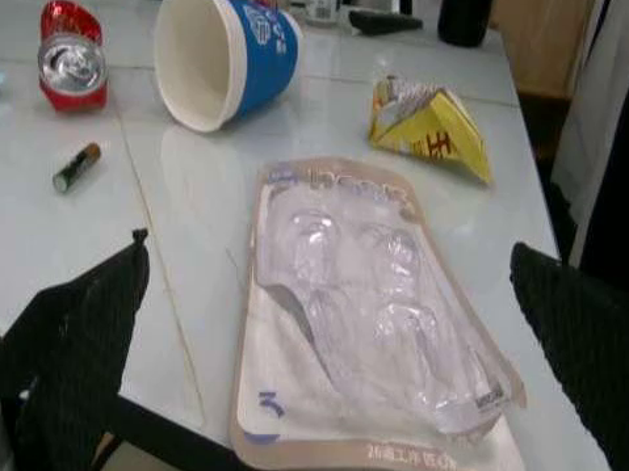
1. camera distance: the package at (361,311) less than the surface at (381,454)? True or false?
False
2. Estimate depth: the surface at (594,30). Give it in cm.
Somewhere near 184.5 cm.
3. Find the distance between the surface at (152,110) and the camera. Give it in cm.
36.8 cm or so.
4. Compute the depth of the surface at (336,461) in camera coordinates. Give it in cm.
I'd say 14.4 cm.
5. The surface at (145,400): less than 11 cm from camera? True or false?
False
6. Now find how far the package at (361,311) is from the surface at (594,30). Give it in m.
I get 2.114 m.
